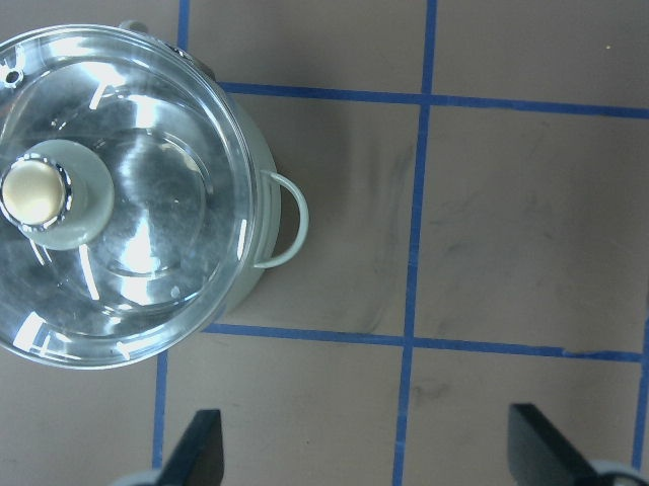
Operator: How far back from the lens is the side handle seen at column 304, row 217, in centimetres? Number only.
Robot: 35.5
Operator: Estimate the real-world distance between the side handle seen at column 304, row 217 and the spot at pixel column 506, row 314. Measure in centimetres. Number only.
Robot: 24.2
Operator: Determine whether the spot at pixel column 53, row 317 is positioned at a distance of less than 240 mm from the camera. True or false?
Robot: False
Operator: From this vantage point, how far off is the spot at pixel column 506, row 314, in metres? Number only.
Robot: 0.466
